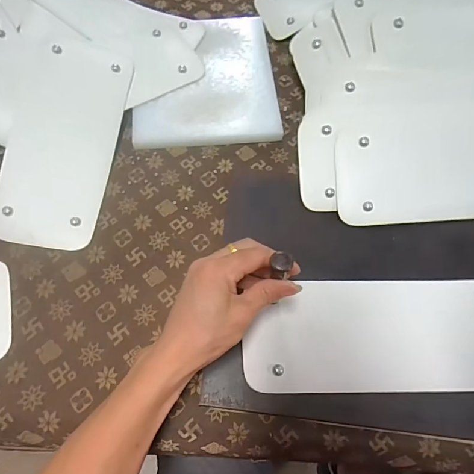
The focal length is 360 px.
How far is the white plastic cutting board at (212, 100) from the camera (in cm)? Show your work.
Edges: (131, 118), (281, 119)
Physical size ≈ 21.7 cm
Apparent size = √((281 - 131)² + (119 - 118)²) = 150 px
Distance from the camera = focal length × physical size / apparent size = 360 × 21.7 / 150 = 52.1 cm
